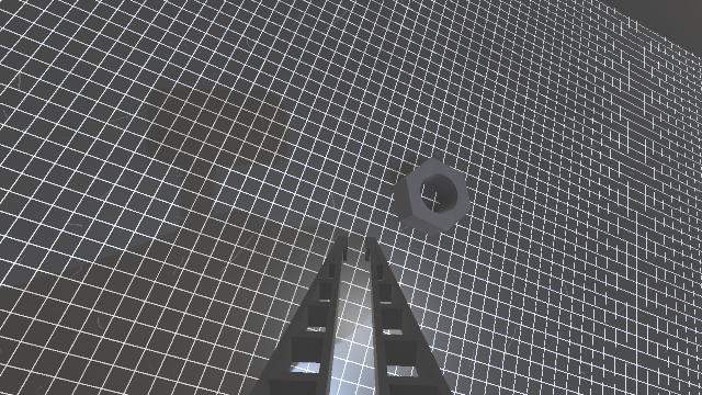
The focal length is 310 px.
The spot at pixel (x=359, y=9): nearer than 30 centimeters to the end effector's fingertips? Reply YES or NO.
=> YES
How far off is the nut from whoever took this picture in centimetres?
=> 19.3 centimeters
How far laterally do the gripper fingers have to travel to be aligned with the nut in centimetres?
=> right: 5.5 centimeters
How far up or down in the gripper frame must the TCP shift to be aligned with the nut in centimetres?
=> up: 1.9 centimeters
